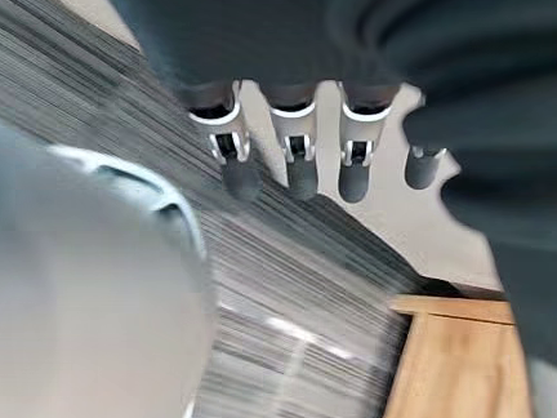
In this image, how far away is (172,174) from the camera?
0.558 meters

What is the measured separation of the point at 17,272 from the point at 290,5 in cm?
8.8

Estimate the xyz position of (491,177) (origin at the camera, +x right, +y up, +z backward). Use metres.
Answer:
(0.035, 0.005, -0.061)

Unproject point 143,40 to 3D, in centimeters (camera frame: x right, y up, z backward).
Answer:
(-2.8, 3.5, -8.6)

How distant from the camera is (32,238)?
0.347 ft

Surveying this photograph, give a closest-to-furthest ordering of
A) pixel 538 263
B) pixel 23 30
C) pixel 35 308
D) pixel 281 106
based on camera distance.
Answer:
pixel 538 263
pixel 35 308
pixel 281 106
pixel 23 30

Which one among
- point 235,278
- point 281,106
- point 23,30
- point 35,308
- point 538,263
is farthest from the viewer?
point 235,278

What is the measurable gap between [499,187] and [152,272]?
117 millimetres

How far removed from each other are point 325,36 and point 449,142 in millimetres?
32

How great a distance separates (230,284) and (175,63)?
0.541 m

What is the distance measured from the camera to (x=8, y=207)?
0.104 meters

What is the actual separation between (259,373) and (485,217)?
2.122 feet

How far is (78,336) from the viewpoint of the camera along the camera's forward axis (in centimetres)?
11.1

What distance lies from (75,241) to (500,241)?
108 millimetres

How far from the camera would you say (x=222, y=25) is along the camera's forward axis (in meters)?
0.078

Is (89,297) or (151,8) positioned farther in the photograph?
(89,297)

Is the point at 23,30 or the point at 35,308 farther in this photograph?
the point at 23,30

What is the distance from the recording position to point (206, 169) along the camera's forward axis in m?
0.581

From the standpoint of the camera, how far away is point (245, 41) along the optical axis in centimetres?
8.1

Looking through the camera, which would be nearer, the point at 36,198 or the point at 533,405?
the point at 533,405

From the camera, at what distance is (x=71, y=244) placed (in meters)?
0.114

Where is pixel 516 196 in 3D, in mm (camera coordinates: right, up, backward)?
(37, 2, -57)

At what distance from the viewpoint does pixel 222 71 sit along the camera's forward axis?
9.2 cm
